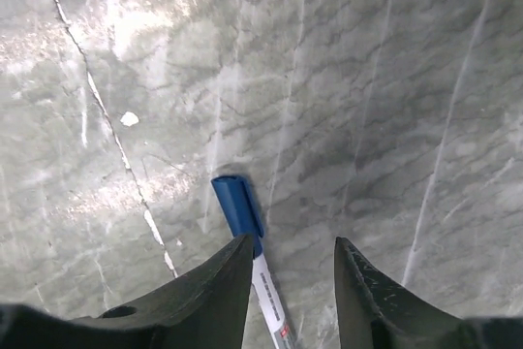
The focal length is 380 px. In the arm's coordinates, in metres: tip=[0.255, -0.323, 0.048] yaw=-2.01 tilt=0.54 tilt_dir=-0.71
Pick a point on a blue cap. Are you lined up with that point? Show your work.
Blue cap: at (233, 190)
Going straight down, the gripper lands at: (285, 208)
Offset right in the picture ≈ -0.024 m
Offset up in the picture ≈ 0.013 m
Picture right, in the arm's axes = (cos(yaw), sin(yaw)) = (cos(-2.01), sin(-2.01)) = (-0.425, -0.905)
Picture up, in the arm's axes = (-sin(yaw), cos(yaw)) = (0.905, -0.425)
Move = offset right × picture right + offset up × picture up = -0.024 × (-0.425, -0.905) + 0.013 × (0.905, -0.425) = (0.022, 0.016) m
New position = tip + move = (0.255, -0.323) + (0.022, 0.016) = (0.277, -0.307) m
Length of the move = √(0.022² + 0.016²) = 0.027 m
Lined up (within 0.02 m)? 0.027 ≥ 0.02, so no
